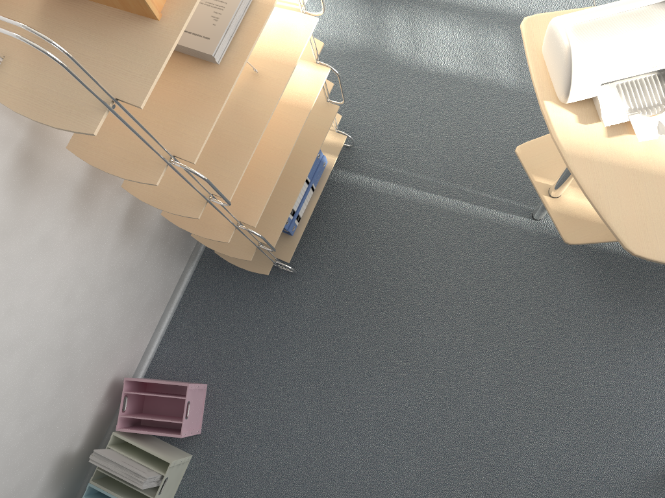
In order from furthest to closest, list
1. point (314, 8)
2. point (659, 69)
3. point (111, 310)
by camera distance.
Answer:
point (314, 8) > point (111, 310) > point (659, 69)

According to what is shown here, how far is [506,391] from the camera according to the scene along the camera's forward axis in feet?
6.84

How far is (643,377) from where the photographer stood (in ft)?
6.68

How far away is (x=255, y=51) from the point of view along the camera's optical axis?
1531 millimetres

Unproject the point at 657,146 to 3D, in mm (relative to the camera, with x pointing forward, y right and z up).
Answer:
(1486, 839, 264)

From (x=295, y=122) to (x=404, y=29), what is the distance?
102 cm

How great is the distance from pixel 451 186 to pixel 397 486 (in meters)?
1.15

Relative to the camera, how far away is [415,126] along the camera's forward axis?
2368 mm

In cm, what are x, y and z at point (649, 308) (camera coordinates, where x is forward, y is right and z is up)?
(209, 115, -22)

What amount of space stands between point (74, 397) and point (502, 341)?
1.51 m

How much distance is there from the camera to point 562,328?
2111 millimetres

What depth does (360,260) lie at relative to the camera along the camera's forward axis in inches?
89.2

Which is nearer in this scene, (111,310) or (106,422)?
(111,310)

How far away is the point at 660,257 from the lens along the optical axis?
142 centimetres

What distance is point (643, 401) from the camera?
2.02 m

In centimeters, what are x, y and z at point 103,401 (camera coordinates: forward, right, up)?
(210, -83, -55)

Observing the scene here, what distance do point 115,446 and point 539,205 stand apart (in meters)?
1.75

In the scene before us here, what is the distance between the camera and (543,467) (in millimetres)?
2011

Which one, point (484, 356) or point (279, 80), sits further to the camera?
point (484, 356)

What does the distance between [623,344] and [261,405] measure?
4.41ft

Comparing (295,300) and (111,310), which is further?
(295,300)

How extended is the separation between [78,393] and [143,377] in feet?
1.21

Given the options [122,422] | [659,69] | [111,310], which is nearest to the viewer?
[659,69]
